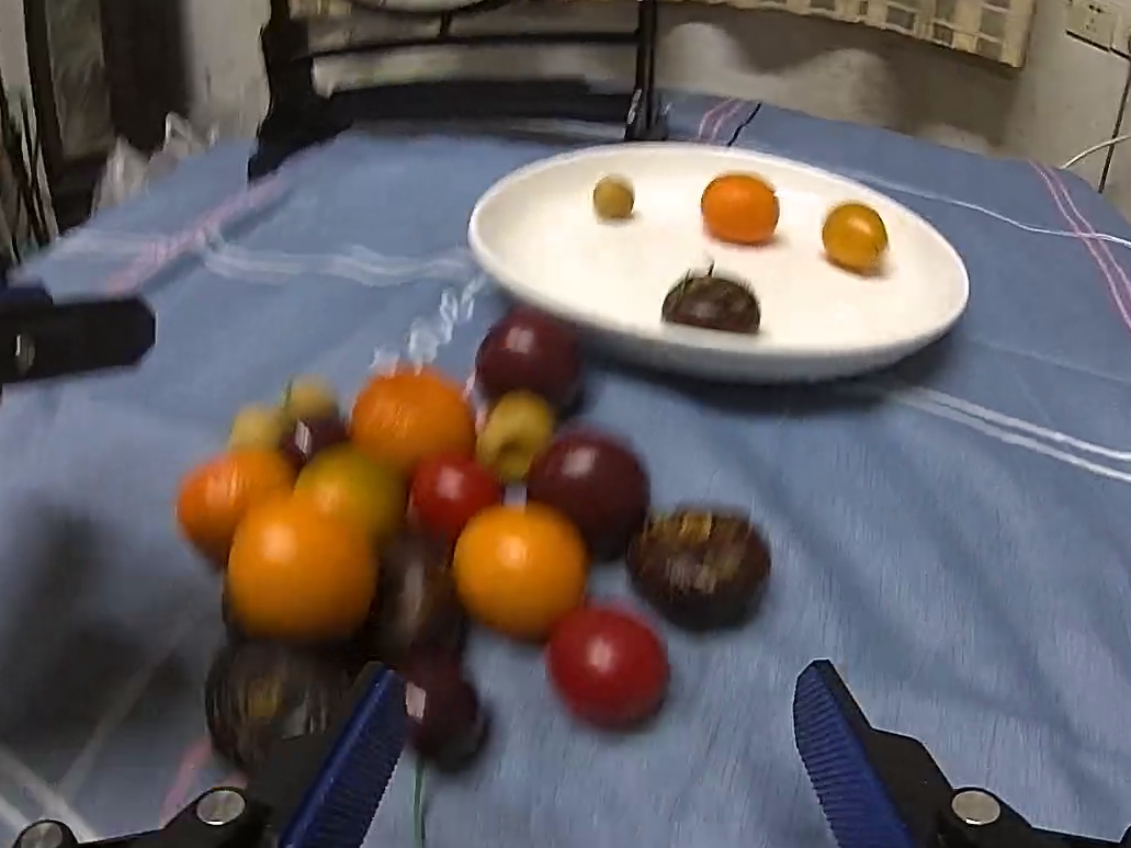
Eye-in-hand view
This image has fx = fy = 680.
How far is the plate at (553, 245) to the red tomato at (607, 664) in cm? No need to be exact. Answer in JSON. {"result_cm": 26}
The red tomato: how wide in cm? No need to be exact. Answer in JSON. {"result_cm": 3}
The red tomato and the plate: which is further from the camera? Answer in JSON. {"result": "plate"}
